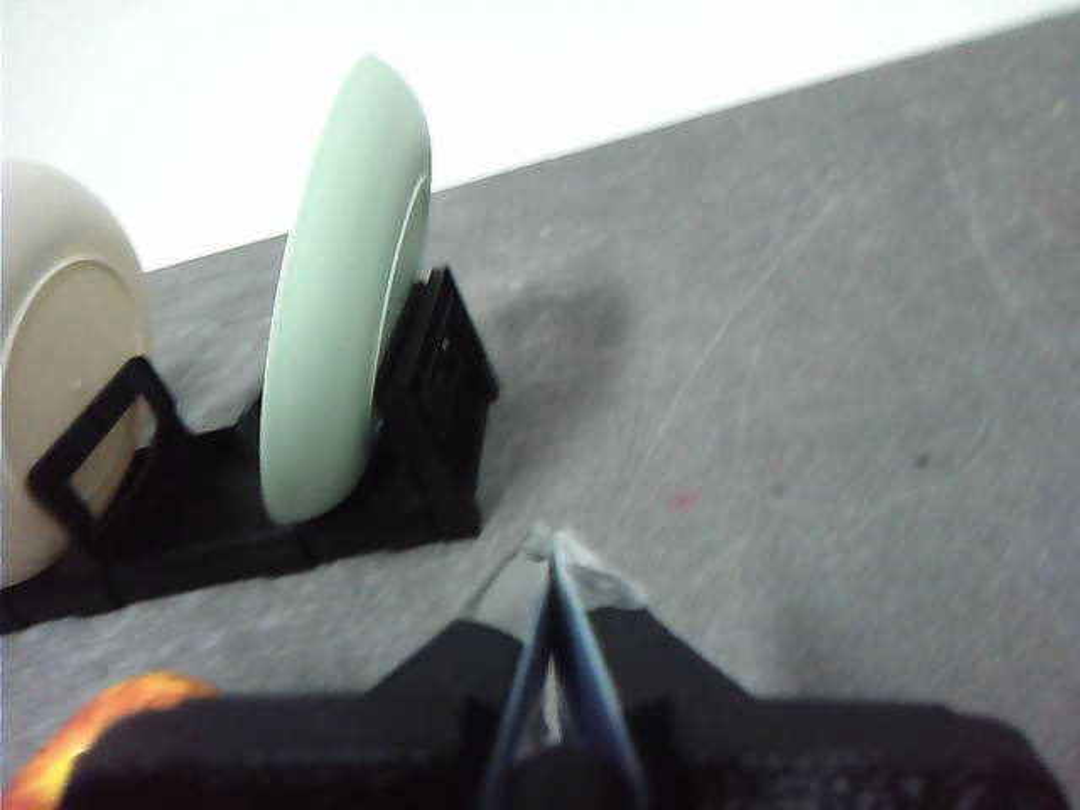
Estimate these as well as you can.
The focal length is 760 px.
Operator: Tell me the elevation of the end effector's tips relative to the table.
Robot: 12.0 centimetres.
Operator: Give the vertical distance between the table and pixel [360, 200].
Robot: 14.9 centimetres.
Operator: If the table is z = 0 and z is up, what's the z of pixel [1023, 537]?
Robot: 0.0 centimetres.
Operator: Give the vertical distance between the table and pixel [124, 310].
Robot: 10.4 centimetres.
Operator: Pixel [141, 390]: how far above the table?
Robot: 6.4 centimetres.
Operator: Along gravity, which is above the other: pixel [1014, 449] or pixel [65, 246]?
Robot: Pixel [65, 246].
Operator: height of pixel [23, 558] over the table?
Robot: 4.6 centimetres.
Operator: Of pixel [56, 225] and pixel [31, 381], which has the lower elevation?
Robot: Pixel [31, 381].
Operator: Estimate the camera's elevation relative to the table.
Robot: 21.3 centimetres.
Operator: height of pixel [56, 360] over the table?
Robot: 11.0 centimetres.
